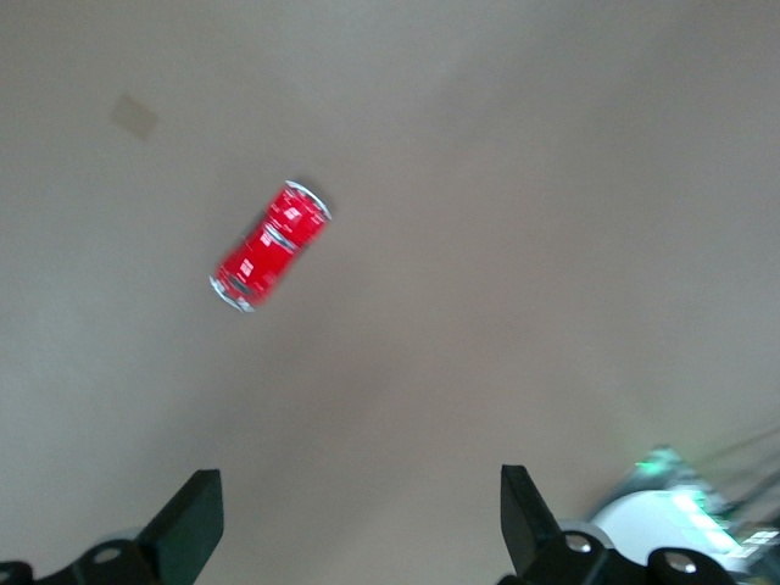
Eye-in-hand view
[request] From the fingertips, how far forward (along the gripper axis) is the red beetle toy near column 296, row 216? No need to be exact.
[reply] 23 cm
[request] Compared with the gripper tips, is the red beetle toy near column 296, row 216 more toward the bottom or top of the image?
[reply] Top
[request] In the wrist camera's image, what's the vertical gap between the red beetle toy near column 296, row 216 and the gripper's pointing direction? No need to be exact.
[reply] Up 11 cm
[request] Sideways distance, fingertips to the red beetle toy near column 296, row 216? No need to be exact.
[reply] Left 7 cm
